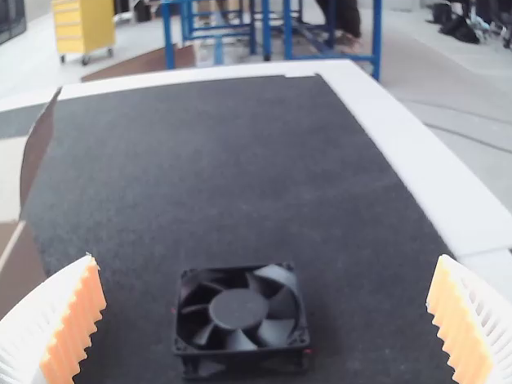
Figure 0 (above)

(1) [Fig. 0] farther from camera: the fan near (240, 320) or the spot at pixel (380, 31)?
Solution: spot at pixel (380, 31)
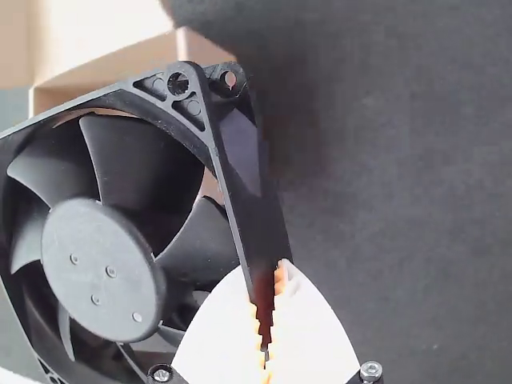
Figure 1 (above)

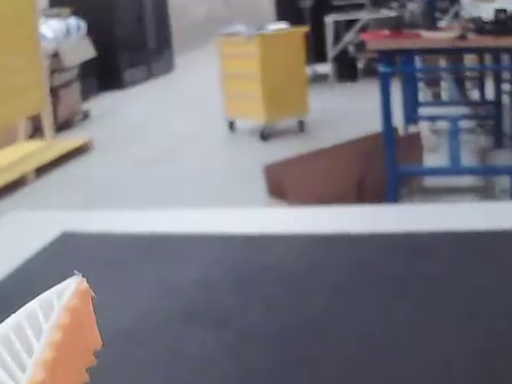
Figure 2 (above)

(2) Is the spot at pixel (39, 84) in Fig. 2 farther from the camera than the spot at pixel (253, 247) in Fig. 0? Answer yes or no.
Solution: Yes
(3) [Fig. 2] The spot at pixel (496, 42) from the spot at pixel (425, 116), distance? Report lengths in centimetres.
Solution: 138.8
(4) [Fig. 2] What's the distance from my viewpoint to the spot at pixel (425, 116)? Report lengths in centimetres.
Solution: 401.0
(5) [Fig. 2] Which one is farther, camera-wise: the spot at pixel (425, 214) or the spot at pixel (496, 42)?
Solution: spot at pixel (496, 42)
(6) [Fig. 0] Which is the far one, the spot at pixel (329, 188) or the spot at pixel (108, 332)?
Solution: spot at pixel (329, 188)
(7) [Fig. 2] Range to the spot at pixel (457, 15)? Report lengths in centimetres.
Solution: 314.8
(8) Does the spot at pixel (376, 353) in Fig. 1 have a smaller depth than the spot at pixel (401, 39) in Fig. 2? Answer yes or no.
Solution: Yes
